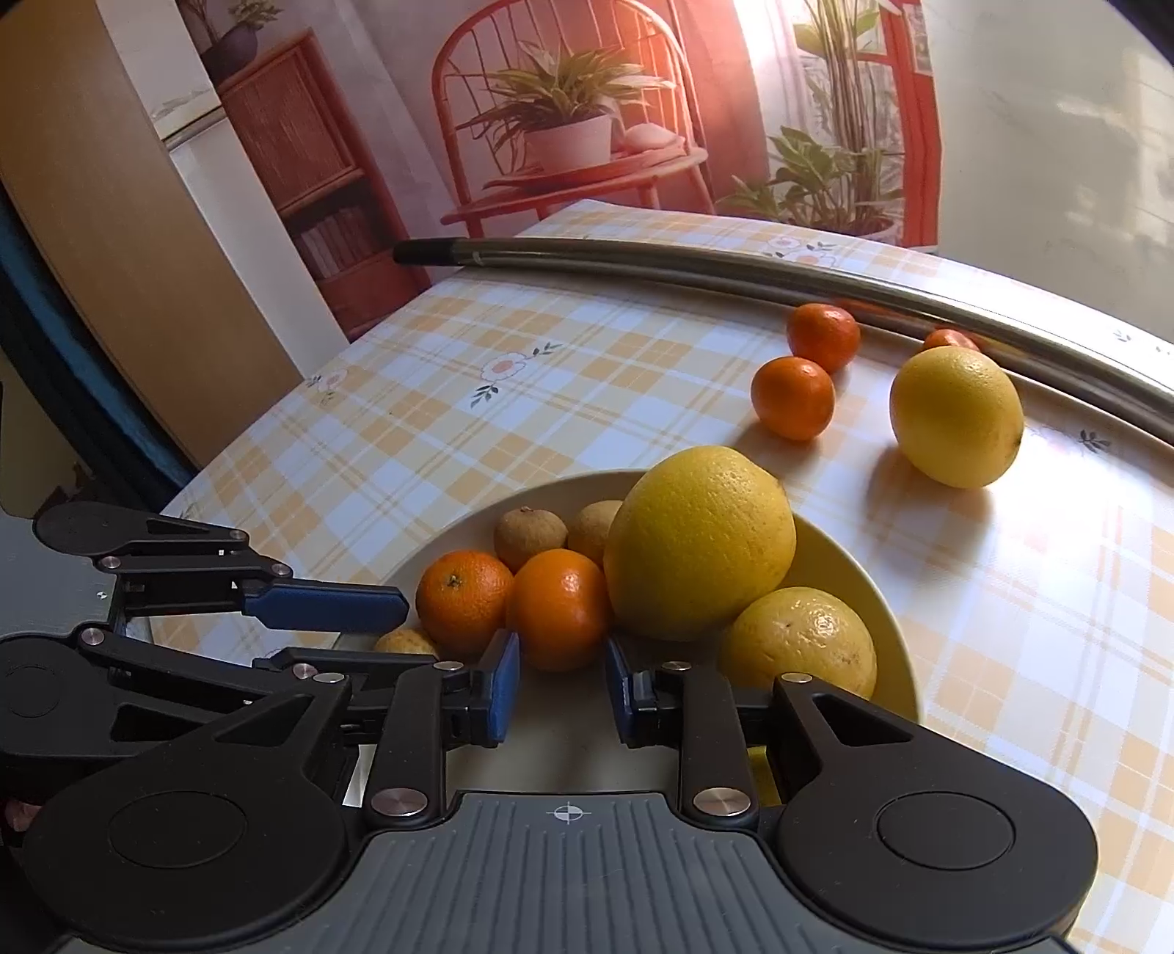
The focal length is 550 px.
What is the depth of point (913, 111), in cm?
63.5
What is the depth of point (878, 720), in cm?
7.0
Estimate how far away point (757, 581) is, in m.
0.147
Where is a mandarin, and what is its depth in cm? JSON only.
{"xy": [560, 609], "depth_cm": 16.7}
